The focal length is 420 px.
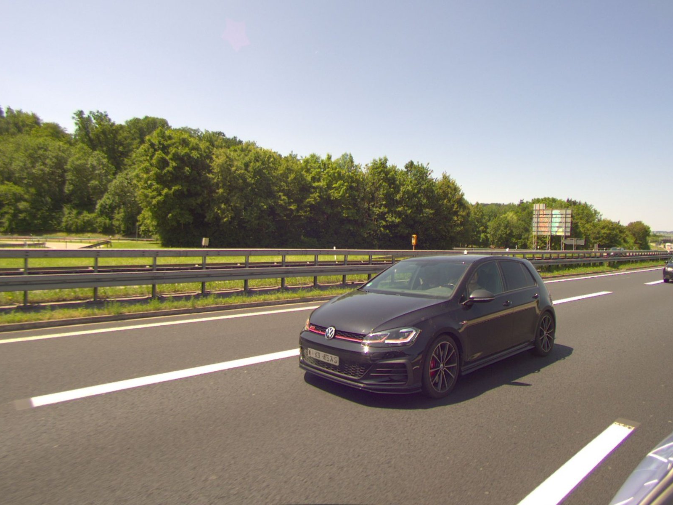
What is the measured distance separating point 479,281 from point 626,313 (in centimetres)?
740

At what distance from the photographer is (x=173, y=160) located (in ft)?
139

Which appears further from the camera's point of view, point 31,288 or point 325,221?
point 325,221

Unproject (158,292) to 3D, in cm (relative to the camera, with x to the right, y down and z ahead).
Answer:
(-475, 101, 1102)

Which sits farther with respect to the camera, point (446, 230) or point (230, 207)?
point (446, 230)

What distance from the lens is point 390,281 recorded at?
591 centimetres

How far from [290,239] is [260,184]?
7.37m

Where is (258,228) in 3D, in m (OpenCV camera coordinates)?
(-9.28, -2.76, 48.98)

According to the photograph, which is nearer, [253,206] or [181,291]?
[181,291]

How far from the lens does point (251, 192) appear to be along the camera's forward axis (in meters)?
45.6

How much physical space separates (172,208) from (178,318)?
36735 mm

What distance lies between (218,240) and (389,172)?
79.5ft

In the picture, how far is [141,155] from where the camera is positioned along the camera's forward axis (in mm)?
47890

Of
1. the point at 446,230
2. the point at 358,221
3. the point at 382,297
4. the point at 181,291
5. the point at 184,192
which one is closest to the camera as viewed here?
the point at 382,297

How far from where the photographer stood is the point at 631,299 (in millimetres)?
12942

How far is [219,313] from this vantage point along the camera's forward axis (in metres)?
9.78

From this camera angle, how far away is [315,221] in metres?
54.8

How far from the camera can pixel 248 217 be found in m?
44.7

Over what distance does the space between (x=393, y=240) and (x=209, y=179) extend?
25.7 m

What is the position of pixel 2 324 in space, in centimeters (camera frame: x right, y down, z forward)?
(-628, 129, 772)

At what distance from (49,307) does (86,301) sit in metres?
0.81

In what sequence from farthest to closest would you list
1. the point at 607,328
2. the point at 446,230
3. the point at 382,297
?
the point at 446,230 > the point at 607,328 > the point at 382,297

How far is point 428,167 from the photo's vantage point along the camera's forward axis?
56.3 metres
